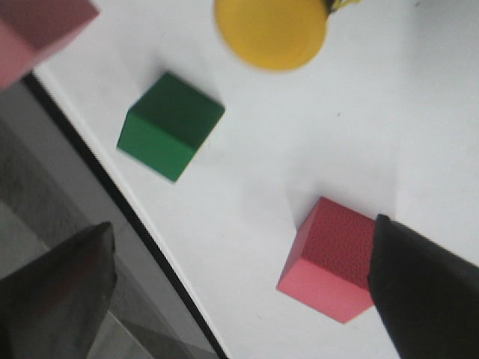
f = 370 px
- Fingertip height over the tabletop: 12.9 cm
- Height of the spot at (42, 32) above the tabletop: 4.8 cm
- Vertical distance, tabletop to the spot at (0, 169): 7.6 cm
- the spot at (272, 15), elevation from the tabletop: 7.7 cm
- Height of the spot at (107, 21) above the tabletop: 0.0 cm
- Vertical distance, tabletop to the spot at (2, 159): 7.0 cm
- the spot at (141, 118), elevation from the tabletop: 4.6 cm
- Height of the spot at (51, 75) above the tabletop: 0.0 cm
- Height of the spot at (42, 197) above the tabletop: 6.7 cm
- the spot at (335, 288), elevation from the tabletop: 5.6 cm
